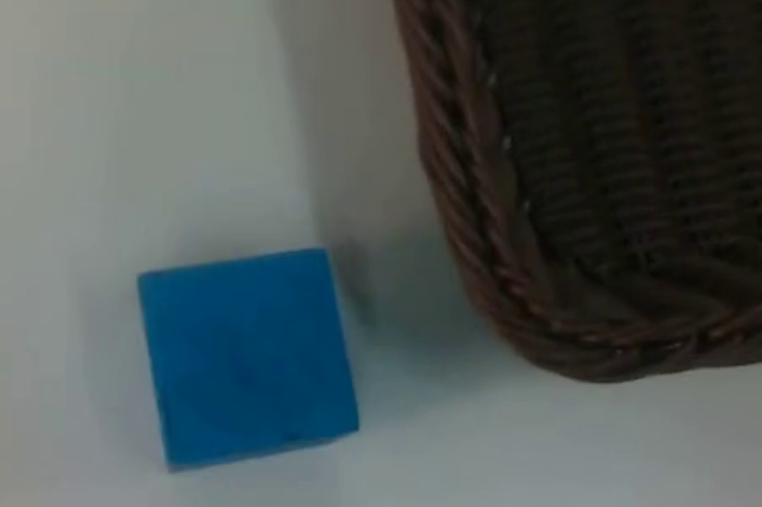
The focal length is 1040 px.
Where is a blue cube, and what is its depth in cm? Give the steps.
Location: (249, 356)
Opposite edges: (234, 260), (265, 455)
Span in the image = √((265 - 234)² + (455 - 260)²) = 197 px
True span ≈ 5.0 cm
Depth = focal length · true span / span in the image = 1040 · 5.0 / 197 = 26.4 cm
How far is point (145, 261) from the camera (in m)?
0.31
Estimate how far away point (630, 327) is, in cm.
26.1
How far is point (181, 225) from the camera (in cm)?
31.1
